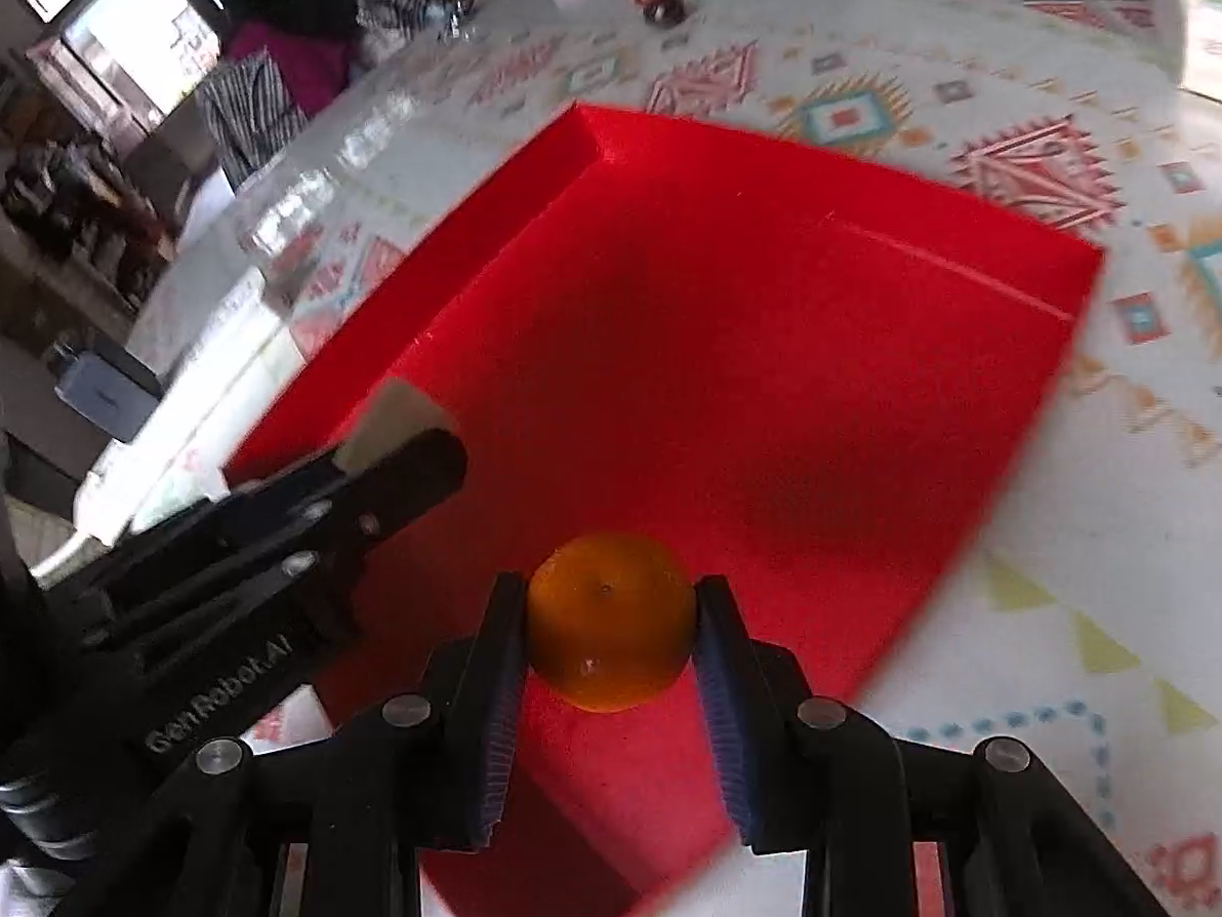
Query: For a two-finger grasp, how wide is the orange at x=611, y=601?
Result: 29mm wide.
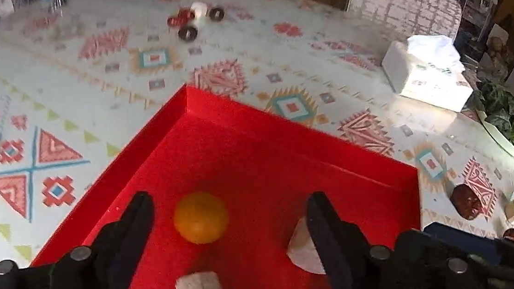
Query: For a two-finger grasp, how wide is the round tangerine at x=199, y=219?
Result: 36mm wide.
